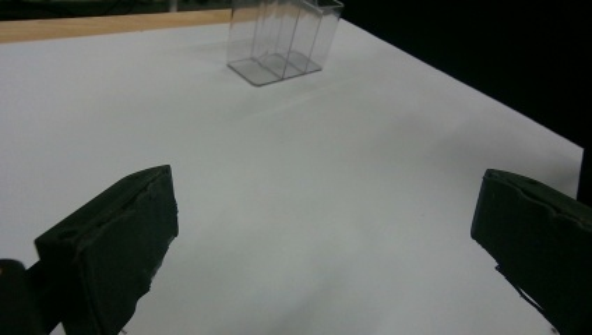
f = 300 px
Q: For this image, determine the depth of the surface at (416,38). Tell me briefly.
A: About 62.8 centimeters.
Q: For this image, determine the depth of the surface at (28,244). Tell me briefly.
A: About 16.5 centimeters.
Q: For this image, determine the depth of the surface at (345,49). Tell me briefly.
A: About 50.2 centimeters.
